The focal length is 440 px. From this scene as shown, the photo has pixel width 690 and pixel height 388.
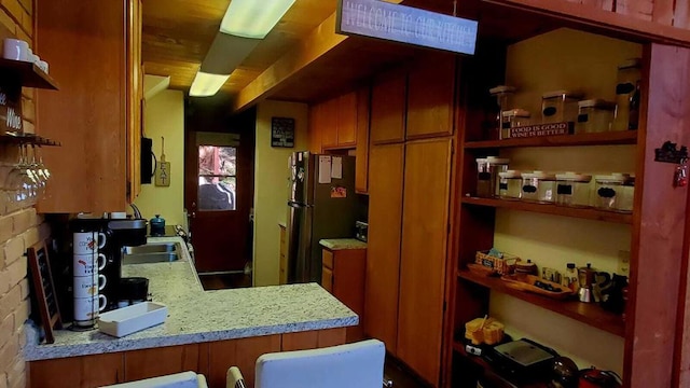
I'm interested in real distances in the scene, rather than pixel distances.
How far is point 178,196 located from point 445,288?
3.43 metres

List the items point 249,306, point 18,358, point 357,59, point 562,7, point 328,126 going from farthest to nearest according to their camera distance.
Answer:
point 328,126, point 357,59, point 249,306, point 562,7, point 18,358

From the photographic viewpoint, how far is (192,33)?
3039 mm

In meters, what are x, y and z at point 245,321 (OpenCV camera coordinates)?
(-0.40, 0.51, 1.75)

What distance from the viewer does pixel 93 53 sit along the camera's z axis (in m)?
1.51

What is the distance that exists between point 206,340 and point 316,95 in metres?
3.79

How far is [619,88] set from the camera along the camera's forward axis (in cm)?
202

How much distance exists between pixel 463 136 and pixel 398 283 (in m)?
1.32

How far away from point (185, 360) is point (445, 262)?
180cm

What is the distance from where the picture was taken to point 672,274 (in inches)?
74.6

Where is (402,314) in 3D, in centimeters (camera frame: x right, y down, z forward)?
(45, 93, 340)

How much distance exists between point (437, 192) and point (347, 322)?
141 cm

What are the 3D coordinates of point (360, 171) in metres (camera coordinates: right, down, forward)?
(0.15, -0.21, 4.25)

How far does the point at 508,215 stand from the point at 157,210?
3.86 meters

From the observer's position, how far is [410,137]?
3357 millimetres

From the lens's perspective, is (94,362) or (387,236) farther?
(387,236)

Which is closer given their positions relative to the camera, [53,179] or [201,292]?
[53,179]

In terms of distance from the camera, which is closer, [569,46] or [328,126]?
[569,46]

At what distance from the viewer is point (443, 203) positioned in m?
2.93

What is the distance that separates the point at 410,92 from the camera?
3363 mm

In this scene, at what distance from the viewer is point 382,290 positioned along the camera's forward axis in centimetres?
374

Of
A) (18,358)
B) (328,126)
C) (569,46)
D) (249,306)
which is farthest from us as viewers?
(328,126)

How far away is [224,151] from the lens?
255 inches
